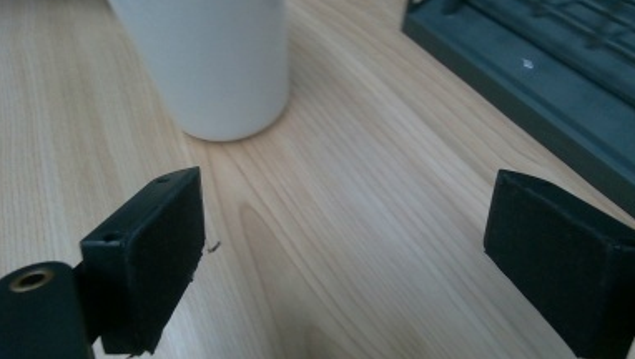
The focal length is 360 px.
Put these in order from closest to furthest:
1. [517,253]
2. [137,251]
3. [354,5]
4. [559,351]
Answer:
1. [137,251]
2. [517,253]
3. [559,351]
4. [354,5]

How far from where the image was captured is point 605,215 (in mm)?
71

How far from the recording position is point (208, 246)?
14.9 cm

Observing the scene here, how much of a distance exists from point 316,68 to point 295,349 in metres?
0.152

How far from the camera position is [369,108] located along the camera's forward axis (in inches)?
7.63

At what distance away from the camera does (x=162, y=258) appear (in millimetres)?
72

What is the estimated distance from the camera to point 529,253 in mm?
81

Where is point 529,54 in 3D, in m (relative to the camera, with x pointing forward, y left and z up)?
(0.187, -0.109, 0.065)

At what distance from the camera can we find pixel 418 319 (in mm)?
133

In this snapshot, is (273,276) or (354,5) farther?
(354,5)

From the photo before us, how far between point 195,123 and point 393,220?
0.100 metres

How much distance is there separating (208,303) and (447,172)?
0.119 m

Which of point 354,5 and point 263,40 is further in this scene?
point 354,5

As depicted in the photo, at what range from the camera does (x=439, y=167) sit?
17.2 centimetres

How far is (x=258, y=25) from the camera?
13.8cm

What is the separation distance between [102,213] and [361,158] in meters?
0.121

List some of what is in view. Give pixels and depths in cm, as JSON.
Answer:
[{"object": "basket", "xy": [541, 65], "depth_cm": 18.2}, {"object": "cup", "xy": [208, 49], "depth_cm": 13.5}]

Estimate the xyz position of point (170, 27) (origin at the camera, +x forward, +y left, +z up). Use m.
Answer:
(0.125, 0.052, 0.054)
